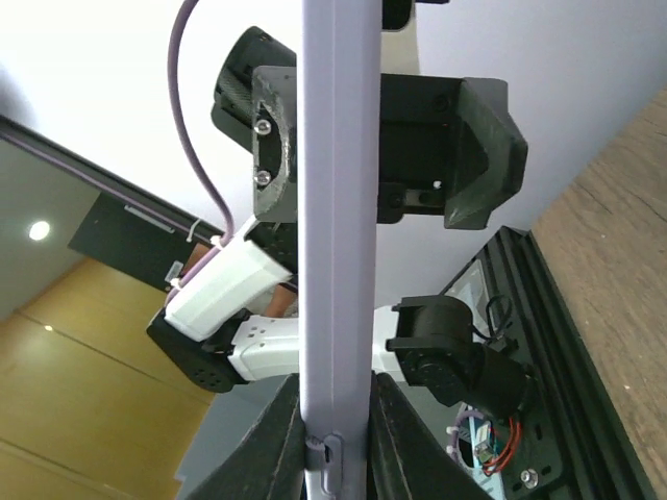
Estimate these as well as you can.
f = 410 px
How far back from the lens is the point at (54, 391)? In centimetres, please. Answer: 335.7
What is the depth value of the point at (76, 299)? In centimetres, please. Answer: 385.6
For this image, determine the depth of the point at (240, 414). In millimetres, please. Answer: 3586
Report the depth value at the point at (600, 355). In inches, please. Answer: 14.0
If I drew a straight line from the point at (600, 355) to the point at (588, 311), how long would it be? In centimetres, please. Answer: 5.3
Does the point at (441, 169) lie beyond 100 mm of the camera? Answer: yes
